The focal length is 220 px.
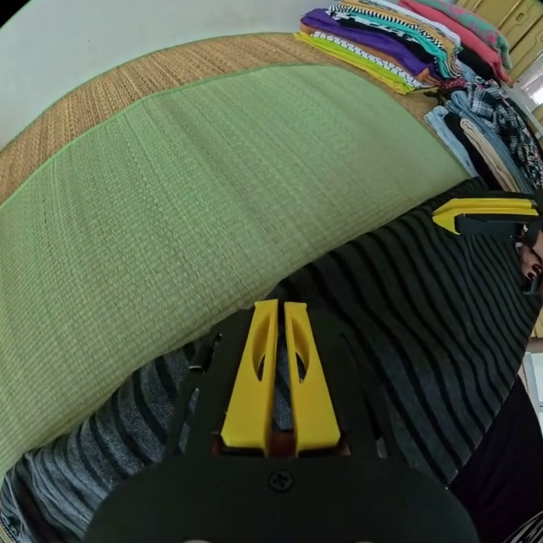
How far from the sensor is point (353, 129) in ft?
1.083

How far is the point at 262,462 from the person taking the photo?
0.141 feet

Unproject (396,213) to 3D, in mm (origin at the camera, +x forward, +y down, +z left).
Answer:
(281, -86, -171)

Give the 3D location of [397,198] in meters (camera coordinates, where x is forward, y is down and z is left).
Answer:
(0.292, -0.113, -0.179)

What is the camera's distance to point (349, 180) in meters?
0.288

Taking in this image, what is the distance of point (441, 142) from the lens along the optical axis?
380 mm

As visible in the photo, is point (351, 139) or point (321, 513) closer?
point (321, 513)

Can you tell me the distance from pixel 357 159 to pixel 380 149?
6.5cm

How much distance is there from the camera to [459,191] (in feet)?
0.960

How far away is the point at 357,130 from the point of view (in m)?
0.331

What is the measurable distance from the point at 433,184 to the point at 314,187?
240mm

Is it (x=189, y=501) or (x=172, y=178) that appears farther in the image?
(x=172, y=178)

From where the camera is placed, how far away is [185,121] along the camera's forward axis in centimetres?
29.1

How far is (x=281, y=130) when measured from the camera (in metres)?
0.303

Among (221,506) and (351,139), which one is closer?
(221,506)

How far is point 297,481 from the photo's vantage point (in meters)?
0.038

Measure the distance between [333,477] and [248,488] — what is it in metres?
0.022

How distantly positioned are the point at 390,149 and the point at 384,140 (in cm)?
2.4

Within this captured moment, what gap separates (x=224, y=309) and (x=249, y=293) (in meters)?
0.029

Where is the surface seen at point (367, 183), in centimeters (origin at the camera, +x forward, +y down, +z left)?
(29.2, -12.9, -13.2)

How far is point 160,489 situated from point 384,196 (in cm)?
35.6
